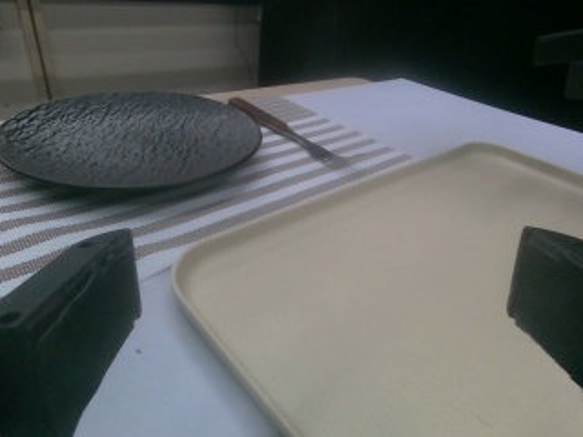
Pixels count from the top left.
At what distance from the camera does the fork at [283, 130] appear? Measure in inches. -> 16.6 inches.
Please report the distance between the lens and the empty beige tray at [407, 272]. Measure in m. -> 0.244 meters.
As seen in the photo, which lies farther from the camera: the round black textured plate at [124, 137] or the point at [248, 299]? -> The round black textured plate at [124, 137].
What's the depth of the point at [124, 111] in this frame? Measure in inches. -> 15.2 inches.
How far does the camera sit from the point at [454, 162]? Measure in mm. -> 392 millimeters.
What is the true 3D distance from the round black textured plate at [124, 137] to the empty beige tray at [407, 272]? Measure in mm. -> 267 millimeters.
